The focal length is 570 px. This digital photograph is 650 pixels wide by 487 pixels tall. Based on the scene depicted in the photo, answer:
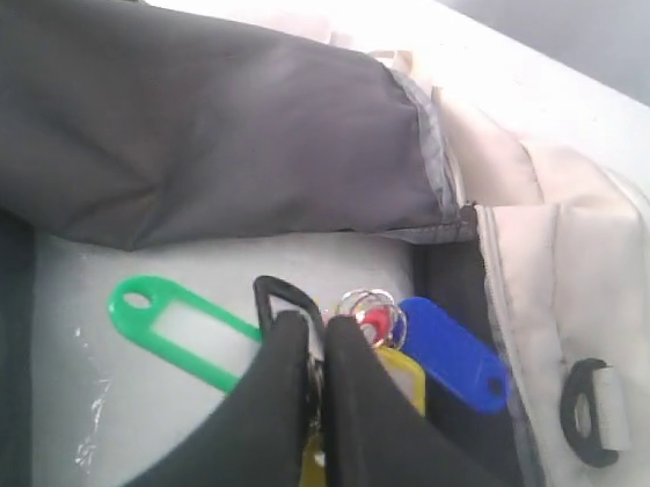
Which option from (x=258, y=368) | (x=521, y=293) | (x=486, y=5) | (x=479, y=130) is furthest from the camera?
(x=486, y=5)

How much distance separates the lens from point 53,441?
0.970ft

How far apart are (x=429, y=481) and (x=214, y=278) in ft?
0.93

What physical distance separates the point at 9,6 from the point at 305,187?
0.18m

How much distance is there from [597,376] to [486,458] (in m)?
0.07

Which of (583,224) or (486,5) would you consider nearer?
(583,224)

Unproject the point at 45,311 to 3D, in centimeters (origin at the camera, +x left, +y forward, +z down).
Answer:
(15.4, 31.9, 3.7)

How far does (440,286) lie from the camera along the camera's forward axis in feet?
1.13

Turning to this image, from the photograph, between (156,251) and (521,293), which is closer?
(521,293)

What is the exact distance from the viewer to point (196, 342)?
0.33 meters

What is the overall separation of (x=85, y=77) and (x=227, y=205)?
10.3 cm

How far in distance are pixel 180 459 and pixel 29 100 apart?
0.895 ft

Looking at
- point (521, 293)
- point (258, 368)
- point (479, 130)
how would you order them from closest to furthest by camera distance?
point (258, 368), point (521, 293), point (479, 130)

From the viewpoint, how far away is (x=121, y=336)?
0.32m

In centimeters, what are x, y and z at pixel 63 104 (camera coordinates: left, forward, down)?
(13.8, 29.7, -7.3)

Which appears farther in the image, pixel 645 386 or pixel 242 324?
pixel 242 324

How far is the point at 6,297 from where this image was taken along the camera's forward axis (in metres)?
0.27

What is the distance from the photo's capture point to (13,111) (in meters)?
0.28

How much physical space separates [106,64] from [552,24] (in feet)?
1.38

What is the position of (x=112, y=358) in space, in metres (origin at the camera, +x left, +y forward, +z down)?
(0.116, 0.318, 0.063)

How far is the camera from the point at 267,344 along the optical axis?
0.10 metres

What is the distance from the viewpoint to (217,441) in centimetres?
7.3

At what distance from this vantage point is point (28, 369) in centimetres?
27.5
